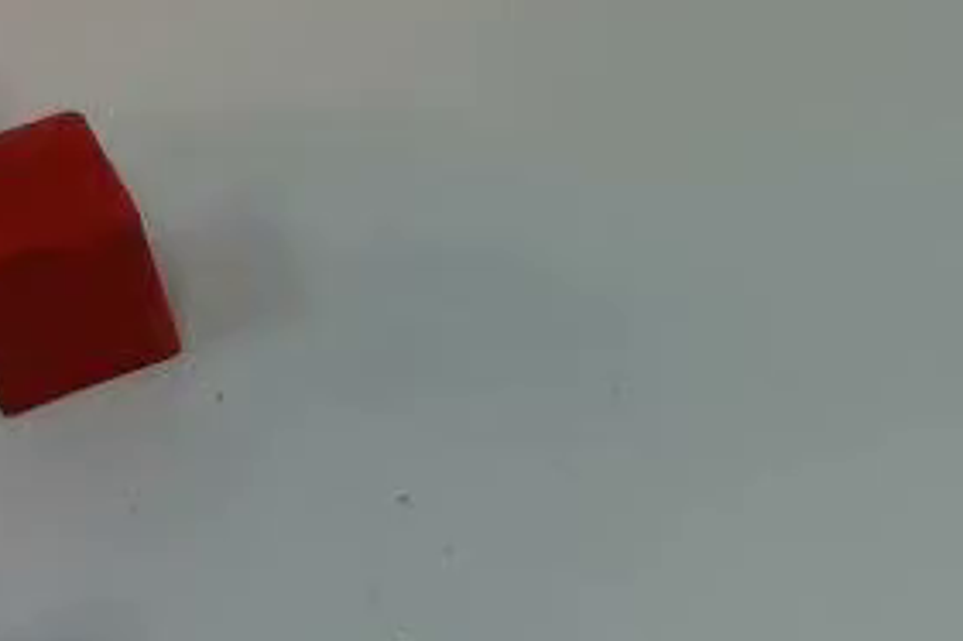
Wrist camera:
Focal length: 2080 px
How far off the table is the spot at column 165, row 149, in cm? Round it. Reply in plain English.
Relative to the table, the height of the spot at column 165, row 149 is 0cm.
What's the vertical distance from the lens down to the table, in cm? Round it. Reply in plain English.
The camera is 39cm above the table.
